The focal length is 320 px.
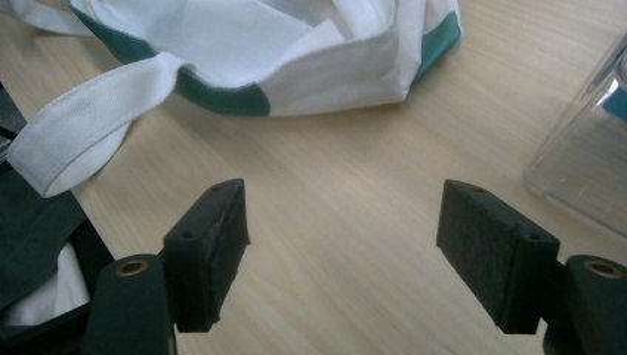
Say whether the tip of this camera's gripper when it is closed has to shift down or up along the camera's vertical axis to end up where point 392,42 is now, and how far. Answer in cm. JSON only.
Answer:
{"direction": "up", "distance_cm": 7.3}

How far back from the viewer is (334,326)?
0.15m

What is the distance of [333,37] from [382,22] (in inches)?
1.25

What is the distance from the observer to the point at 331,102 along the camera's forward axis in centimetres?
18.4

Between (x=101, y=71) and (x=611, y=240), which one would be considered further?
(x=101, y=71)

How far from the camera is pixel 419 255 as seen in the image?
0.17 m

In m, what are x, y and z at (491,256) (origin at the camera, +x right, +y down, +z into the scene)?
(0.043, 0.019, 0.077)

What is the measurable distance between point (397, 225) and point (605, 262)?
0.11 metres

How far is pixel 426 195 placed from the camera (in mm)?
180

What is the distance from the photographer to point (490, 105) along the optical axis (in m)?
0.20

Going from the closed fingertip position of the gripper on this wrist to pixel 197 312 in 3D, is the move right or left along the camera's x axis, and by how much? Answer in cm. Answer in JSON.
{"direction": "left", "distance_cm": 3.4}

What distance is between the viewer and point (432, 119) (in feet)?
0.67

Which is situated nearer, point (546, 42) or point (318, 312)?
point (318, 312)

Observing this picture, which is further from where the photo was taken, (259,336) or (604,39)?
(604,39)

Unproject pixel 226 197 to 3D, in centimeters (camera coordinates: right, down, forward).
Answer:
(-2.3, 0.5, 8.7)

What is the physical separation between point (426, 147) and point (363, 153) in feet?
0.13

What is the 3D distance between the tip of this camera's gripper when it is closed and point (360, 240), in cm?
6.8

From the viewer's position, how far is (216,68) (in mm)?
226

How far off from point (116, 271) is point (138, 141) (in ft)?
0.62

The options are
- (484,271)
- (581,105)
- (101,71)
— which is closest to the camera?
(484,271)

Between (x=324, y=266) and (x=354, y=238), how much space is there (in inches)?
0.86

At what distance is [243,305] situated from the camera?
16.4cm

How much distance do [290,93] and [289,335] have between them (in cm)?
12.3

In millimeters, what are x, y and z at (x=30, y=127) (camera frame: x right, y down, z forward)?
(-125, -22, 141)

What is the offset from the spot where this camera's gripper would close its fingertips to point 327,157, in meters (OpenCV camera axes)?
(0.000, -0.019, 0.087)

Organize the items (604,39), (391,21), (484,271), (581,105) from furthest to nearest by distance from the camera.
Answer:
1. (604,39)
2. (581,105)
3. (391,21)
4. (484,271)

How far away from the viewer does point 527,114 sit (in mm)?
197
